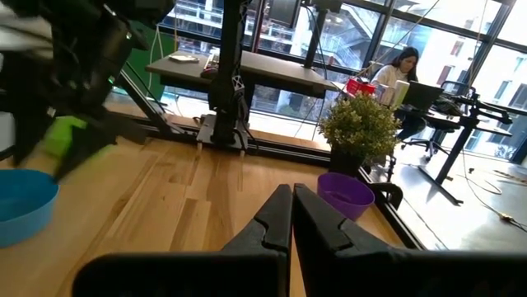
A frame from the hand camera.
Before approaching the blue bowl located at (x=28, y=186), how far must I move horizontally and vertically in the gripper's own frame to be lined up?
left: 13.9 inches / down: 5.0 inches
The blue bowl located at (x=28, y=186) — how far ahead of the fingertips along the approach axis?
9.3 inches
